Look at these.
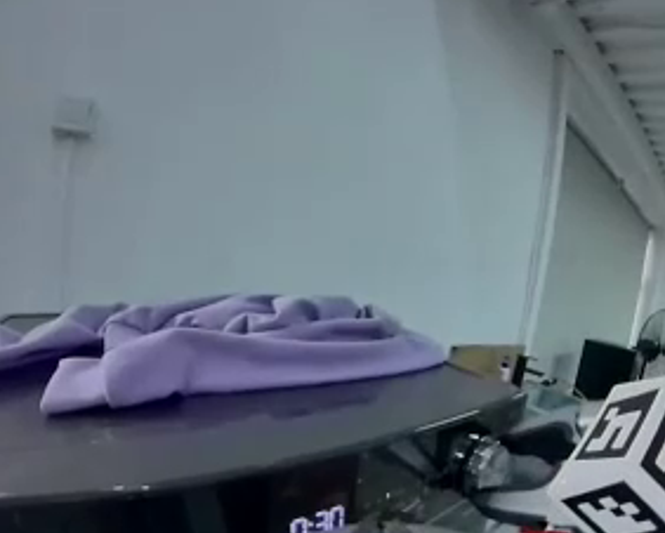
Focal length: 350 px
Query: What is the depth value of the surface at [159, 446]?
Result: 178 mm
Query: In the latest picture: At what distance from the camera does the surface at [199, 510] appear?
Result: 149 mm
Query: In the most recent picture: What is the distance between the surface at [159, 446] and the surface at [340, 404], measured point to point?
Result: 145 mm
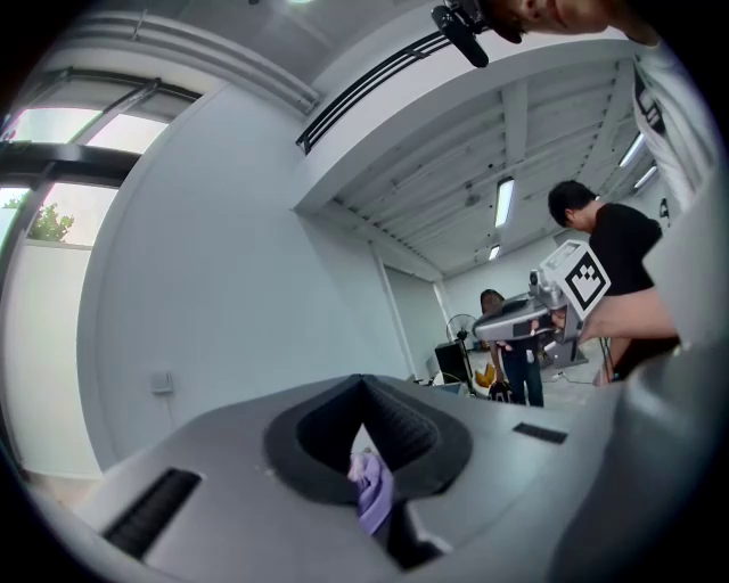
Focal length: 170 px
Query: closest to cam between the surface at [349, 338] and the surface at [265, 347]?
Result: the surface at [265, 347]
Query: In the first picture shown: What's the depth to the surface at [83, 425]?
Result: 188 mm
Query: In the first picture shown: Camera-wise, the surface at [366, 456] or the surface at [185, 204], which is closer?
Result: the surface at [366, 456]
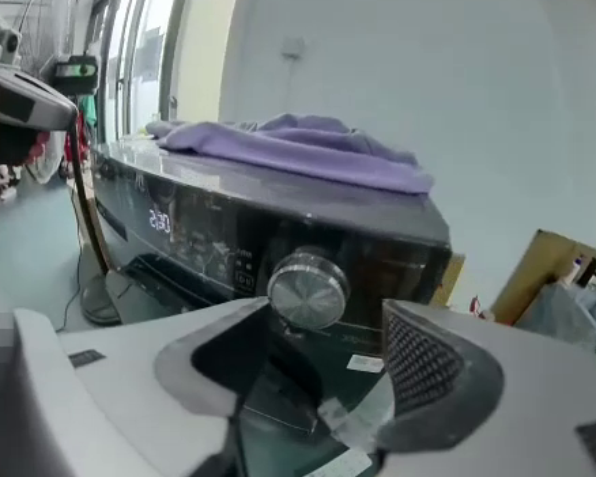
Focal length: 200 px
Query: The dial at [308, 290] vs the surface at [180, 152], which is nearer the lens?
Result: the dial at [308, 290]
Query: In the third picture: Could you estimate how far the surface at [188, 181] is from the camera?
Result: 181 mm
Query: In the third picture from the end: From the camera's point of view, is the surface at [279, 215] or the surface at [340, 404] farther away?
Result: the surface at [279, 215]
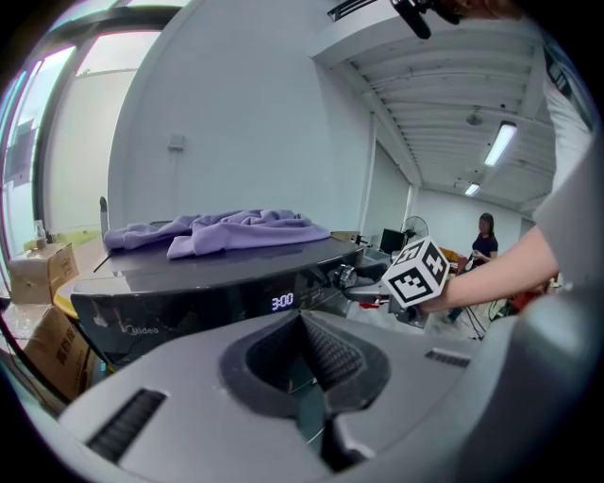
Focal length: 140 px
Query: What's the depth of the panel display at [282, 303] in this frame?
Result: 215 mm
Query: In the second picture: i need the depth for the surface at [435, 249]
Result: 3391 mm
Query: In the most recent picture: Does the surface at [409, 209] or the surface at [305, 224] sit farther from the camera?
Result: the surface at [409, 209]
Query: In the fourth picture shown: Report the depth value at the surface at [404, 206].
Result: 3705 mm
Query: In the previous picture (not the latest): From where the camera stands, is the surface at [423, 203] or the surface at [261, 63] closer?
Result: the surface at [423, 203]
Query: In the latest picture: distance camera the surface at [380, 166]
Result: 2165 mm
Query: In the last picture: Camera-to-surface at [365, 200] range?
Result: 1724 mm
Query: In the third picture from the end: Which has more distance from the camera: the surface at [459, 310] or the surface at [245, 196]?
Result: the surface at [459, 310]
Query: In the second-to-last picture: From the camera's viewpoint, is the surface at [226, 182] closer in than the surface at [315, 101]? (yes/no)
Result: yes
